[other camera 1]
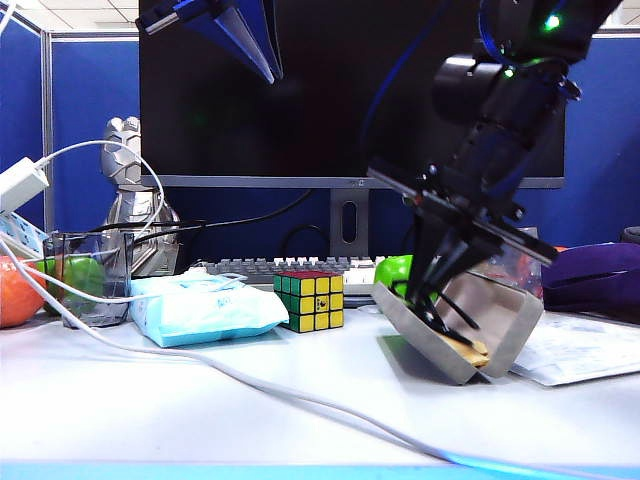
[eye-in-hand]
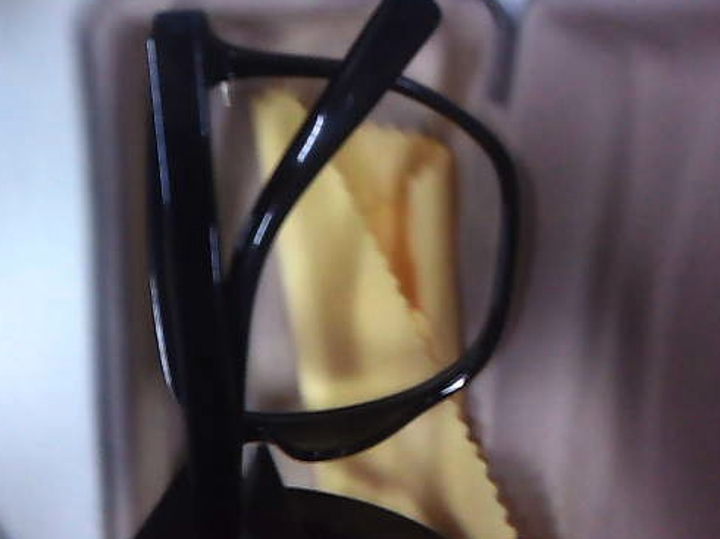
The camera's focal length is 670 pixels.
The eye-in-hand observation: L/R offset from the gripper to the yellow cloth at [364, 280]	2.0 cm to the right
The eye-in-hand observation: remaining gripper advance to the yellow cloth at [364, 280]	2.2 cm
